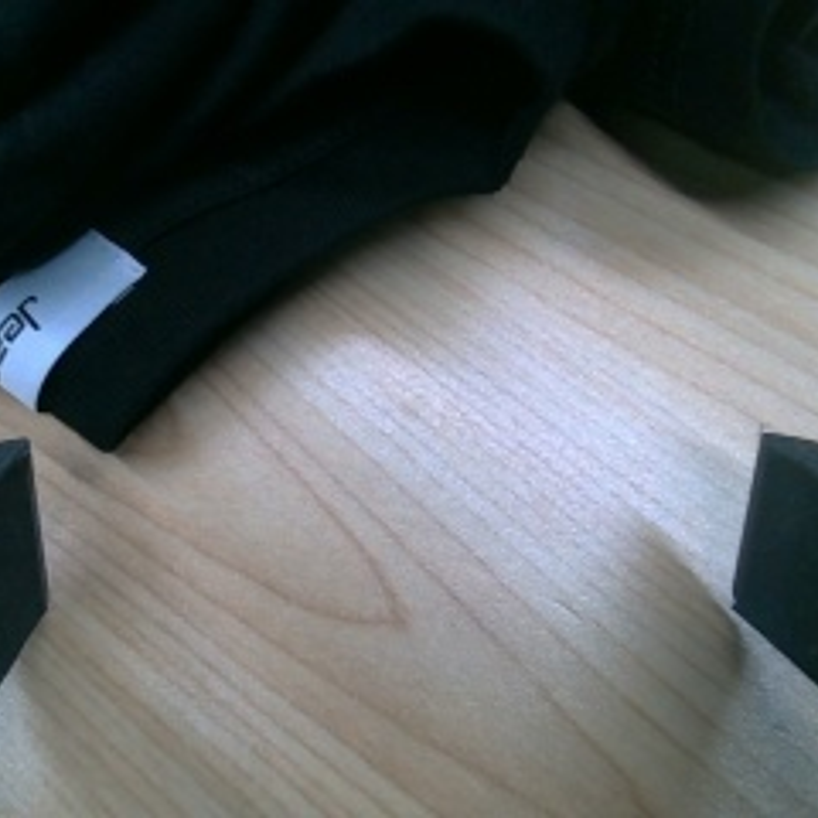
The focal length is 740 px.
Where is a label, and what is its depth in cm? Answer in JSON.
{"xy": [46, 315], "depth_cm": 9.8}
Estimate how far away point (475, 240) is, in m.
0.124
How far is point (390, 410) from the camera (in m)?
0.111
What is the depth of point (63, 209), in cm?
9.6
